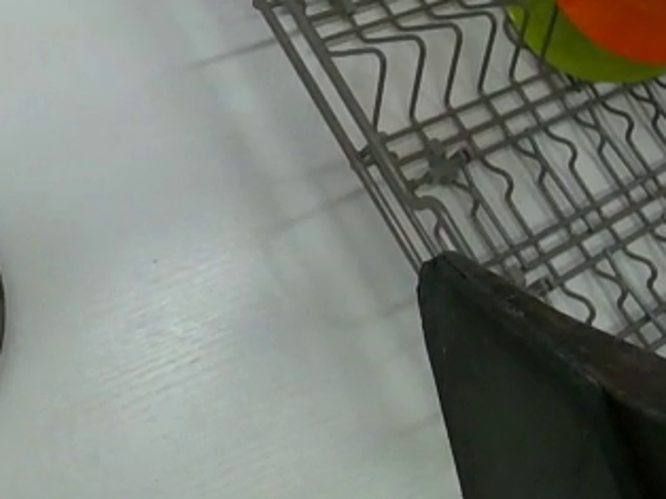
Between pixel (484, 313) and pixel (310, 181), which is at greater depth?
pixel (310, 181)
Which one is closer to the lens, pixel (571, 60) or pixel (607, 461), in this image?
pixel (607, 461)
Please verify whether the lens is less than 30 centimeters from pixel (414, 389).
nope
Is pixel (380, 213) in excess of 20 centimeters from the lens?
yep
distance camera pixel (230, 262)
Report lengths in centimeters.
41.6 centimeters
